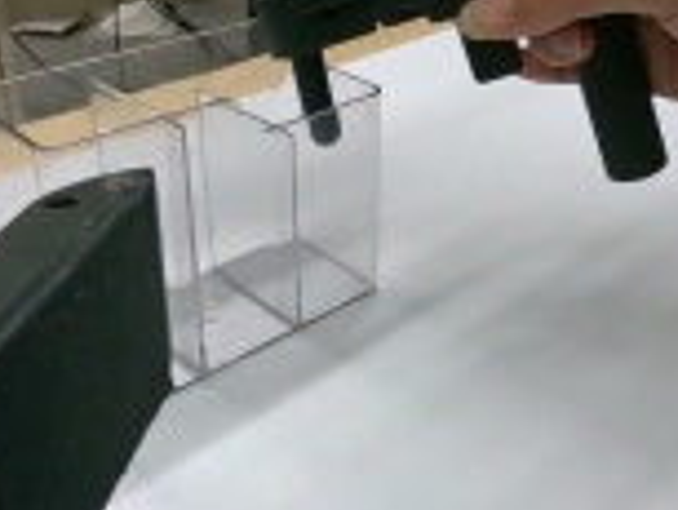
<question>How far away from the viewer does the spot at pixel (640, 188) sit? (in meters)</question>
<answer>Around 0.468 meters.</answer>
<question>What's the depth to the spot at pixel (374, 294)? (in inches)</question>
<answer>It's about 15.4 inches away.</answer>
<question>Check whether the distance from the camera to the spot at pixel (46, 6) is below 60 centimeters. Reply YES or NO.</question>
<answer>NO.</answer>
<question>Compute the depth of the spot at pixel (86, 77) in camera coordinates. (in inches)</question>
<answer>13.2 inches, roughly.</answer>
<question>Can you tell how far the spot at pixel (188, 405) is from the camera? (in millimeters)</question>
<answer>337 millimeters or so.</answer>
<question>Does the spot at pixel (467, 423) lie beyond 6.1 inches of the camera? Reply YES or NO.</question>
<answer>YES.</answer>
